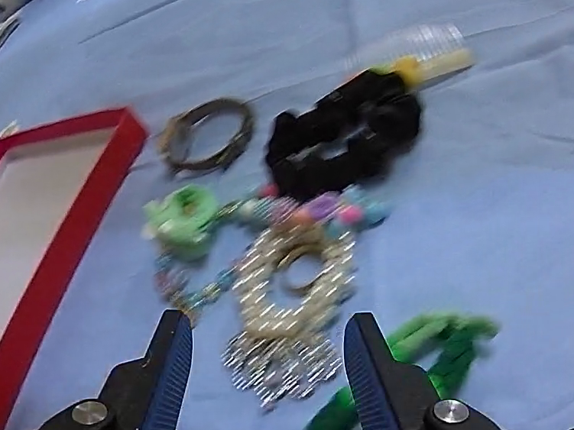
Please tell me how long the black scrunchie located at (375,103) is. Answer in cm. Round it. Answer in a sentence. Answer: The real-world length of the black scrunchie located at (375,103) comes to approximately 8 cm.
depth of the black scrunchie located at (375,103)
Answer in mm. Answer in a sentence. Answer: The camera is separated from the black scrunchie located at (375,103) by 238 mm.
